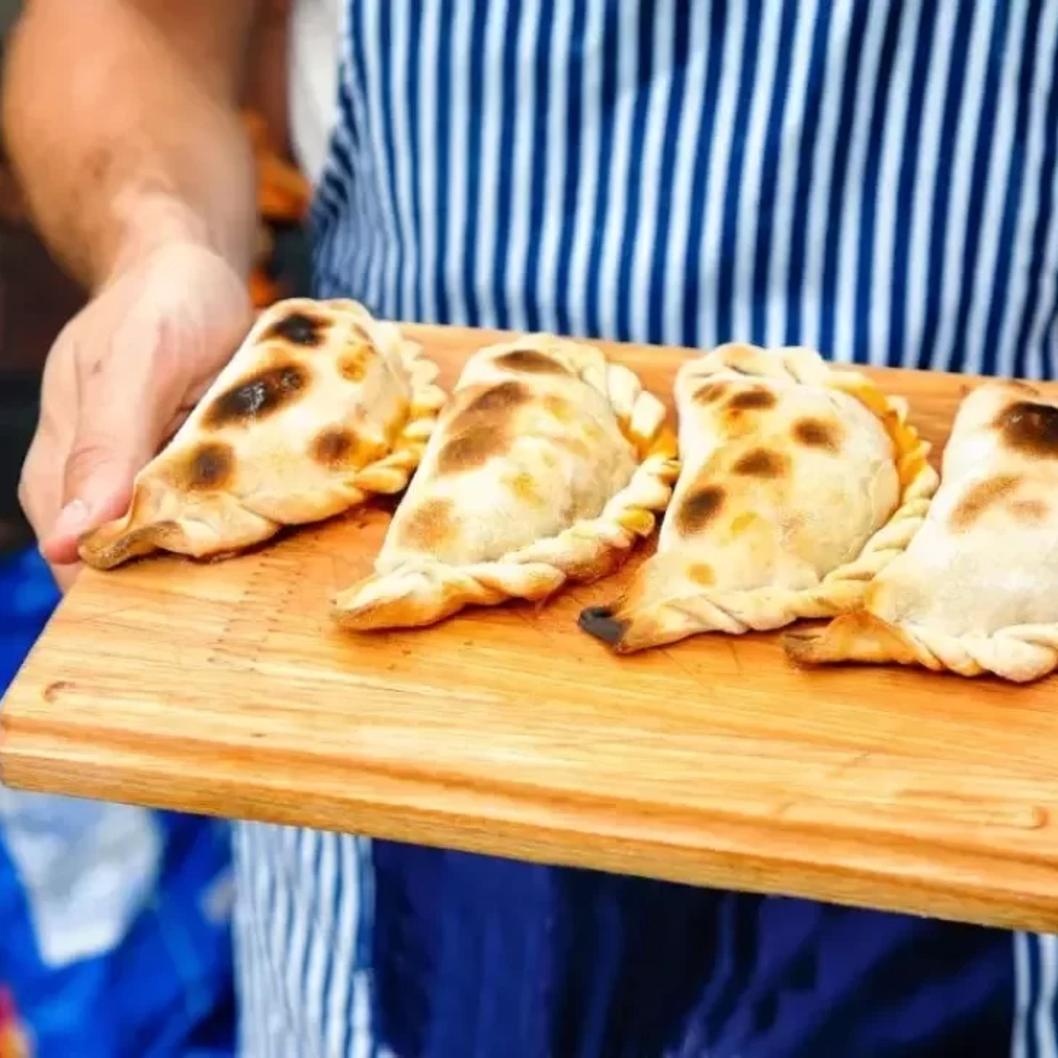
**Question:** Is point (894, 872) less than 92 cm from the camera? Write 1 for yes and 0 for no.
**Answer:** 1

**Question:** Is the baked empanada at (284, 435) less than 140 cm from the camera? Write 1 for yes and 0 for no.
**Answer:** 1

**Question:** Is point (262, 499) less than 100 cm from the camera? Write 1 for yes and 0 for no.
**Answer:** 1

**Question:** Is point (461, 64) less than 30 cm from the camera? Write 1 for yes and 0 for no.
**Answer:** 0

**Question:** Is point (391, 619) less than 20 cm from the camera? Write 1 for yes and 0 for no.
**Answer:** 0

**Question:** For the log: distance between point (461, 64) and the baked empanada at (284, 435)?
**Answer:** 14.8 cm

